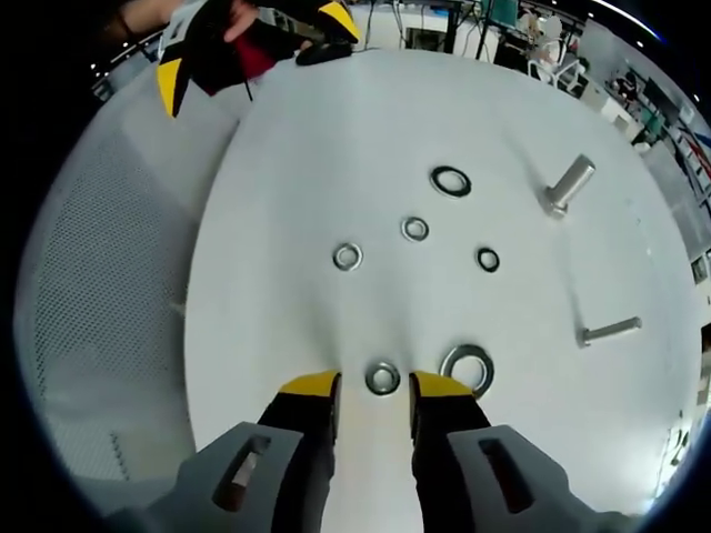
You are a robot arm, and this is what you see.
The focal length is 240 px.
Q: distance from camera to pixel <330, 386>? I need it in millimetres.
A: 87 mm
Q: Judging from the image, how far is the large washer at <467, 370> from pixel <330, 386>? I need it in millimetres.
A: 78 mm
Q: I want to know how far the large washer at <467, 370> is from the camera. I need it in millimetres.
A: 116 mm
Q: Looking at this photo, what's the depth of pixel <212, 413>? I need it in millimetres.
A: 107 mm
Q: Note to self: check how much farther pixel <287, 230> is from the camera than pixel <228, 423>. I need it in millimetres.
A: 48 mm
